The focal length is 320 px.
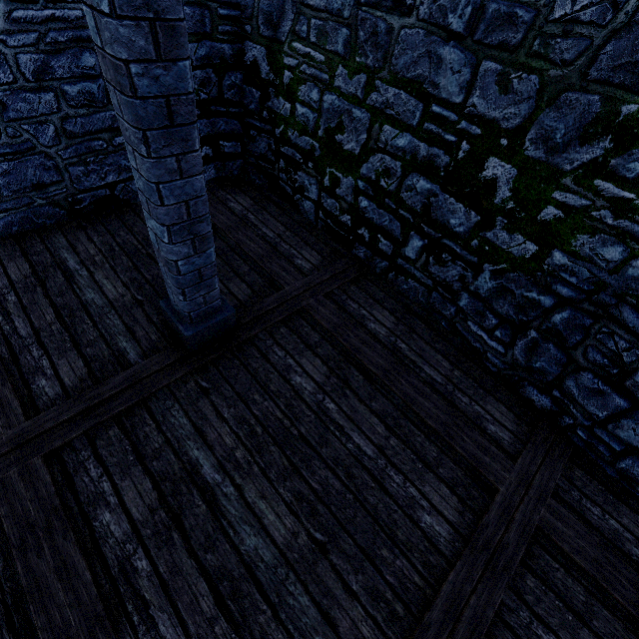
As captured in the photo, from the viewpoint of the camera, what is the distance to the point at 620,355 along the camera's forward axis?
2.76 metres

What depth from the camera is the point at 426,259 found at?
12.5 ft

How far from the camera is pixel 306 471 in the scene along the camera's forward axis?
270 cm

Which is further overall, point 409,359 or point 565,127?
point 409,359

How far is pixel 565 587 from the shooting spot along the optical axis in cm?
244

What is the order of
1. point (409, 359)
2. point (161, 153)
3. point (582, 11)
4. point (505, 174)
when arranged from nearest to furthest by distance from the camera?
1. point (161, 153)
2. point (582, 11)
3. point (505, 174)
4. point (409, 359)

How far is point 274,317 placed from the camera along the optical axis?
368 centimetres

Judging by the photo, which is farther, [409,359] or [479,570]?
[409,359]

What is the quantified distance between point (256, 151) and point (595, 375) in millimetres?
5248

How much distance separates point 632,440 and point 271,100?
561cm

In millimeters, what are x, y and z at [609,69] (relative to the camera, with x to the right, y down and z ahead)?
(1911, -1648, 2105)

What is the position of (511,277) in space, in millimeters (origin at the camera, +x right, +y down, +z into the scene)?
(1902, -420, 3162)

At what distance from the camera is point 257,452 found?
2.74 m

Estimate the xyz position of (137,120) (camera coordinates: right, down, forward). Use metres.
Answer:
(-0.98, -1.07, 1.72)

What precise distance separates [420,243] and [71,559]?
411 centimetres

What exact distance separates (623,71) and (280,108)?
145 inches

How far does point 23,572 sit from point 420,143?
4.63 m

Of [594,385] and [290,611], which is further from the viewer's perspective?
[594,385]

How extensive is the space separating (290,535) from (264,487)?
1.28 feet

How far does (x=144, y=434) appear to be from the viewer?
2699mm

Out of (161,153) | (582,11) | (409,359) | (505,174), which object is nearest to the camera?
(161,153)

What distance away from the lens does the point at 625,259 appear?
2.48m

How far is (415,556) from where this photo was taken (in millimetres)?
2430
